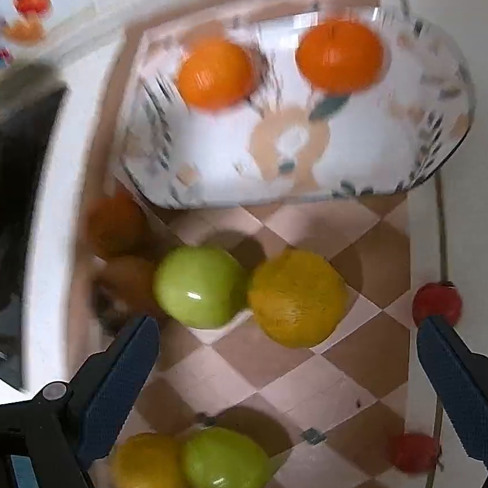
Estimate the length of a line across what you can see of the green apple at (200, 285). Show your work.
Physical size: about 5.3 cm
Endpoints: (197, 329), (203, 245)
Apparent size = sqrt((203 - 197)^2 + (329 - 245)^2) = 84 px
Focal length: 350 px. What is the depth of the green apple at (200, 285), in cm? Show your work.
Depth = focal length * physical size / apparent size = 350 * 5.3 / 84 = 22.1 cm
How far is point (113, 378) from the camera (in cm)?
7.6
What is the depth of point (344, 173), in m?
0.232
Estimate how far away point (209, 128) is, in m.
0.280
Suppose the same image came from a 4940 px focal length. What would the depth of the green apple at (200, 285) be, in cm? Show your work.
Depth = focal length * physical size / apparent size = 4940 * 5.3 / 84 = 311.7 cm
